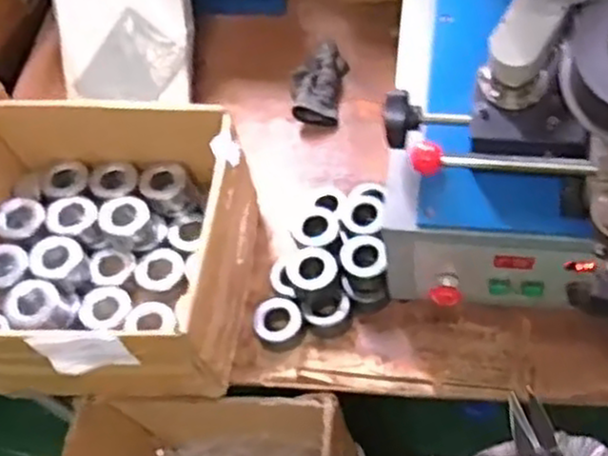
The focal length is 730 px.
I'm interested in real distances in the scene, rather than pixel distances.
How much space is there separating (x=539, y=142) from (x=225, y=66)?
1.962ft

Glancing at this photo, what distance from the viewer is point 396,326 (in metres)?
0.931

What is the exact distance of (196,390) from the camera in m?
0.891

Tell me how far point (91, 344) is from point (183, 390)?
0.440 feet

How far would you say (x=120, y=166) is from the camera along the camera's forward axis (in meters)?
1.033

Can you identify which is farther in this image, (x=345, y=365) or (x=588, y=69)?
(x=345, y=365)

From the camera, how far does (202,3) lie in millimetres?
1204

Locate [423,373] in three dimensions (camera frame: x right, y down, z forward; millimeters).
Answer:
(150, 183, 891)

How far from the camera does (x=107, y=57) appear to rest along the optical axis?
115.8cm

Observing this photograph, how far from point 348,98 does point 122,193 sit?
0.357 m

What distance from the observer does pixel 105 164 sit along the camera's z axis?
3.454 feet

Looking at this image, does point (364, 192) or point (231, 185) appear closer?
point (231, 185)

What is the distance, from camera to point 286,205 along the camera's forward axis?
1066mm

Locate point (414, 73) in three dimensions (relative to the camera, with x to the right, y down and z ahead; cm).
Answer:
(13.5, -18.2, 89.2)

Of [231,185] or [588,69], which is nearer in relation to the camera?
[588,69]

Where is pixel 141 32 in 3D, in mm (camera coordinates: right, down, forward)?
(-218, -267, 1137)

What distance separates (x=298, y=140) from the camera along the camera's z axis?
1.126m

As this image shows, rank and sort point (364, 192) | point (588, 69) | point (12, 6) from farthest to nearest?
point (12, 6) > point (364, 192) > point (588, 69)

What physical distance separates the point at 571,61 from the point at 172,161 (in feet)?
1.898

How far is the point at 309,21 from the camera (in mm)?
1291

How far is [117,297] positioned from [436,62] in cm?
49.7

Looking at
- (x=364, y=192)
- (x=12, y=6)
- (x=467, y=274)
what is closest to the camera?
(x=467, y=274)

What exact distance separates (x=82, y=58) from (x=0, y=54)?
0.146 meters
